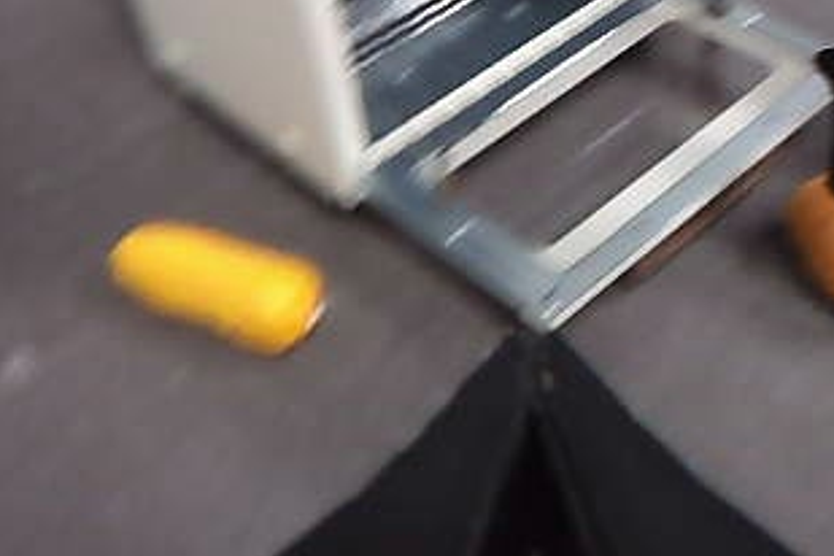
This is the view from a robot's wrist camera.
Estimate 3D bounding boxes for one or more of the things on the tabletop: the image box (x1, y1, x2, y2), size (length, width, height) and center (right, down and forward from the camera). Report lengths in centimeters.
- yellow corn: [108, 221, 324, 356]; [12.7, 4.6, 4.0]; [-10.9, 0.6, 69.2] cm

